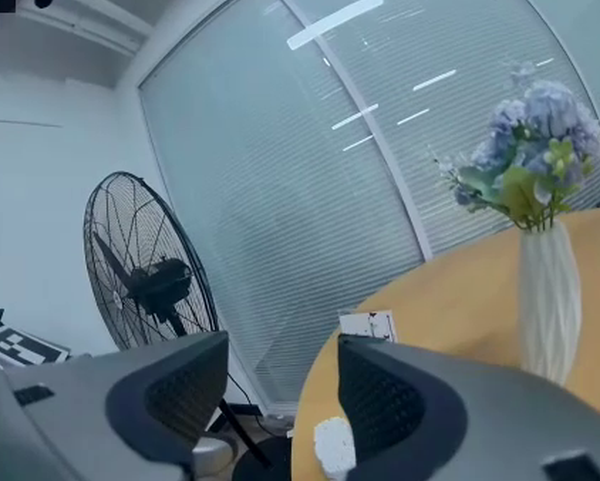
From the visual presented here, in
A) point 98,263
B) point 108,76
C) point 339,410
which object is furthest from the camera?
point 108,76

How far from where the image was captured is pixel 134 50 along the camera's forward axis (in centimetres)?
94.6

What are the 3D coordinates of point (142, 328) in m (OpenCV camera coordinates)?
(-0.545, 0.320, 0.613)

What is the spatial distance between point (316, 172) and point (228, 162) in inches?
17.26

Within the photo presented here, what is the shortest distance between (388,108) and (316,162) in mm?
358

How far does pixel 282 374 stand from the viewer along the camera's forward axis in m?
1.115

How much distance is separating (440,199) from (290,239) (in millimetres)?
624

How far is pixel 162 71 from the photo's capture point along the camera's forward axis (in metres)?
0.959

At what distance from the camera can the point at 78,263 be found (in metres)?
0.708

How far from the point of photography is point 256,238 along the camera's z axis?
0.992 meters

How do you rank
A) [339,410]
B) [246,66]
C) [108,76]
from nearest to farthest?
[339,410] < [246,66] < [108,76]

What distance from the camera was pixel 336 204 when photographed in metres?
0.855

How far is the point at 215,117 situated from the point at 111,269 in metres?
0.845

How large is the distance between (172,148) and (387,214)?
46.27 inches

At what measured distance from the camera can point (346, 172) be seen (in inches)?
32.22

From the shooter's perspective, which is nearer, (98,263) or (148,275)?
(148,275)

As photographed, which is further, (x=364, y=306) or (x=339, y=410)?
(x=364, y=306)

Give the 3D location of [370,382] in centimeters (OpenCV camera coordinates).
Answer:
(2.7, 5.3, 7.3)

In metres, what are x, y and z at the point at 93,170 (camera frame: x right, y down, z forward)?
(-1.193, -0.400, 0.871)

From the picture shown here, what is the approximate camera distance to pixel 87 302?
69.4 centimetres

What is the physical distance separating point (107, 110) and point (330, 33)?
1.545m

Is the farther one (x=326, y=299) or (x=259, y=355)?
(x=259, y=355)

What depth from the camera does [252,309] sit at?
42.53 inches
